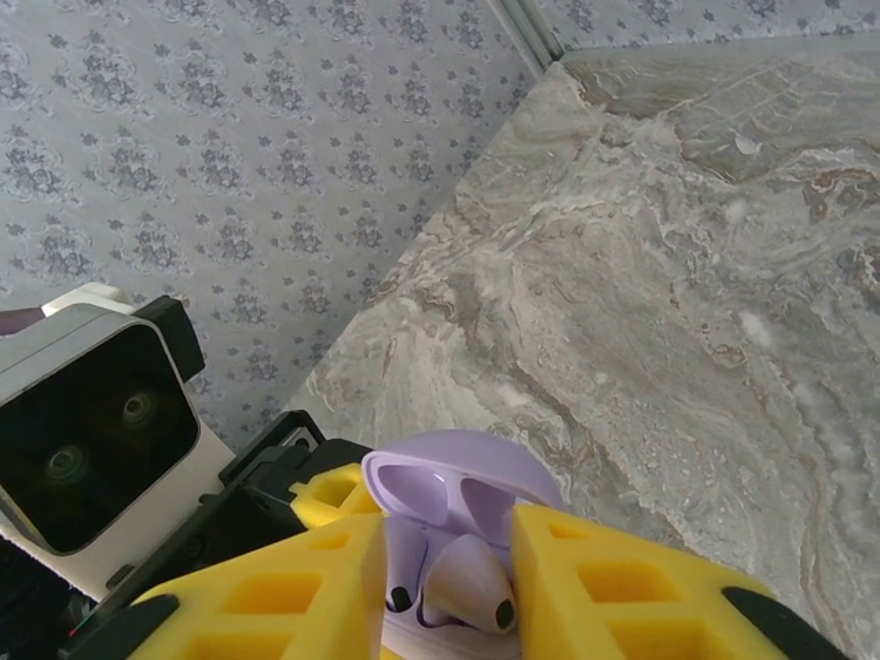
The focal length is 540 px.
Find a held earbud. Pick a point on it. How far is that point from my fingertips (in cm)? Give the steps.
Where the fingertips would meet: pixel (447, 533), depth: about 9.3 cm
Held earbud: pixel (461, 578), depth: about 8.8 cm
Forward = object depth - fingertip depth = 8.8 - 9.3 = -0.5 cm
Right of the fingertips: about 0.2 cm
Down from the fingertips: about 0.5 cm
Straight-line distance = sqrt(forward^2 + right^2 + down^2) = sqrt((-0.5)^2 + 0.2^2 + 0.5^2) = 0.7 cm
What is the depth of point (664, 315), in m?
0.419
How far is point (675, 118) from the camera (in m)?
0.521
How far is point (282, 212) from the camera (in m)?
0.662
